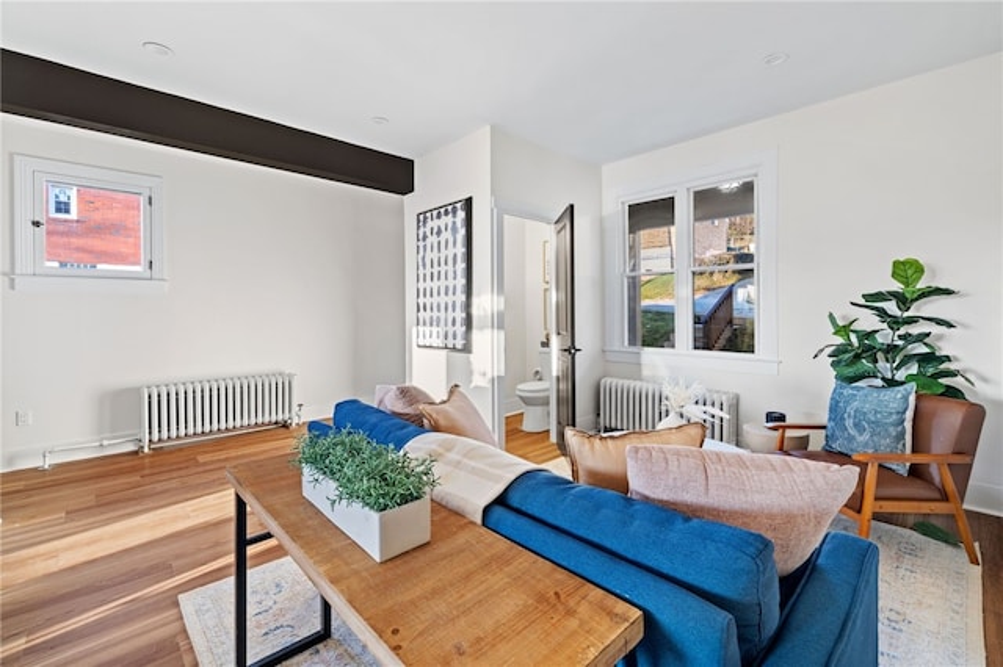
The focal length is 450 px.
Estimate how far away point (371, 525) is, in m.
0.922
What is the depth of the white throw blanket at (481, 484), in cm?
118.4
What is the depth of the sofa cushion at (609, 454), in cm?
123.2
